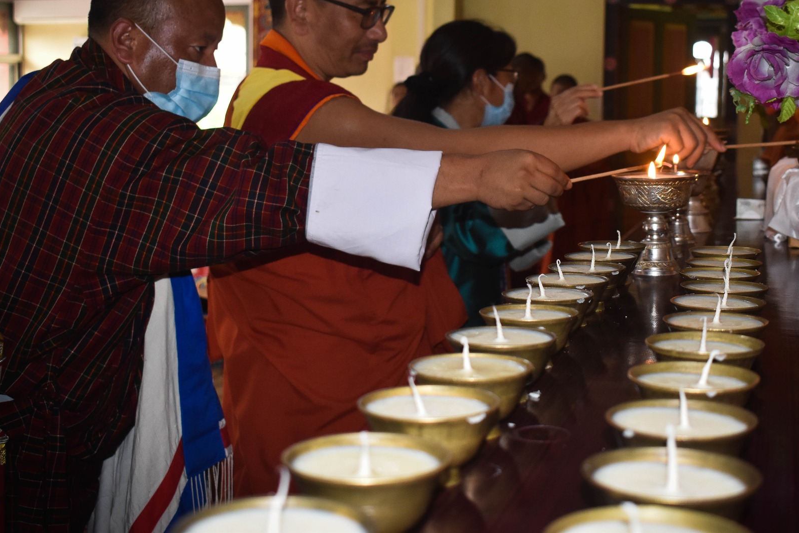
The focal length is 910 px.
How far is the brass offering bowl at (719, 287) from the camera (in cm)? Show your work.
Edges: (681, 286), (768, 288)
Actual span ≈ 13.6 cm
Span in the image = √((768 - 681)² + (288 - 286)²) = 87 px
Depth = focal length × actual span / span in the image = 910 × 13.6 / 87 = 142.3 cm
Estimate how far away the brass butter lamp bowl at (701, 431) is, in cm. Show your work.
Edges: (606, 415), (754, 429)
Actual span ≈ 12.3 cm
Span in the image = √((754 - 606)² + (429 - 415)²) = 149 px
Depth = focal length × actual span / span in the image = 910 × 12.3 / 149 = 75.1 cm
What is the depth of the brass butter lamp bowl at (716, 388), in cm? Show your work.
Edges: (627, 374), (756, 385)
Actual span ≈ 12.5 cm
Span in the image = √((756 - 627)² + (385 - 374)²) = 129 px
Depth = focal length × actual span / span in the image = 910 × 12.5 / 129 = 88.2 cm
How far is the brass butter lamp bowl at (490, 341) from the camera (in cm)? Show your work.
Edges: (447, 332), (540, 375)
Actual span ≈ 11.0 cm
Span in the image = √((540 - 447)² + (375 - 332)²) = 102 px
Depth = focal length × actual span / span in the image = 910 × 11.0 / 102 = 98.1 cm
